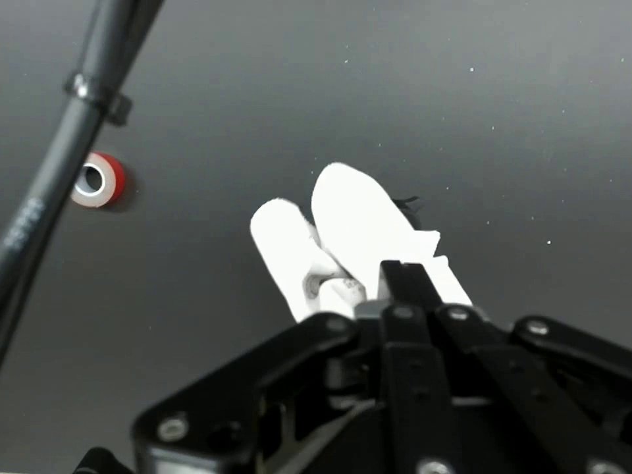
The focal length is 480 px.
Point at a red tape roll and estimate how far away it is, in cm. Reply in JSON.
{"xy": [93, 196], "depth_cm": 46.9}
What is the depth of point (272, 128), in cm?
48.1
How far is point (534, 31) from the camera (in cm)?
46.4
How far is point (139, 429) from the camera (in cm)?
8.5
